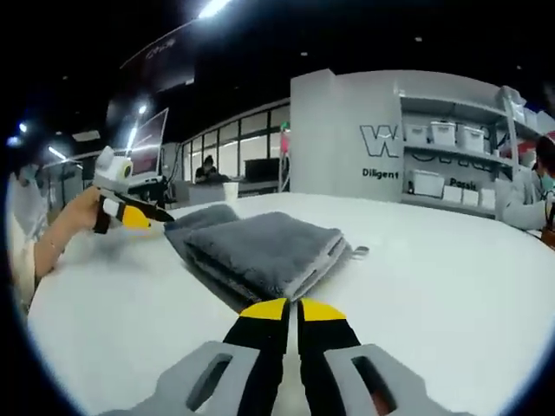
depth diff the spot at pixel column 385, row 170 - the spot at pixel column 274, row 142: -1.49 meters.
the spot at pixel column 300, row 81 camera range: 2.44 meters.
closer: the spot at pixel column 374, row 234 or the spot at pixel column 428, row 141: The spot at pixel column 374, row 234.
